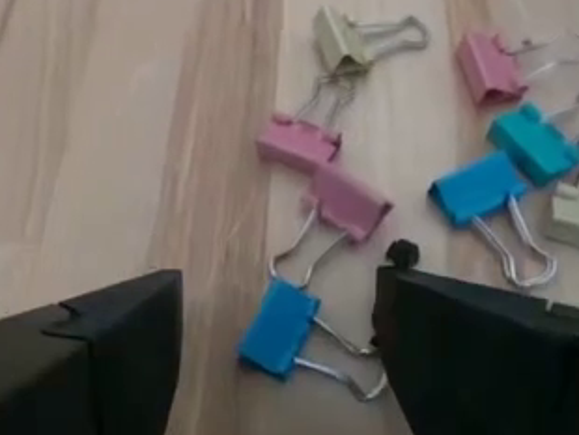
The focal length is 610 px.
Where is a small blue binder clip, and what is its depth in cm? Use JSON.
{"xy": [484, 187], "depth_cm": 10.8}
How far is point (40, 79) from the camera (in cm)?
13.3
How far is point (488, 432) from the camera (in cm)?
7.3
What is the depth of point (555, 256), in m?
0.10
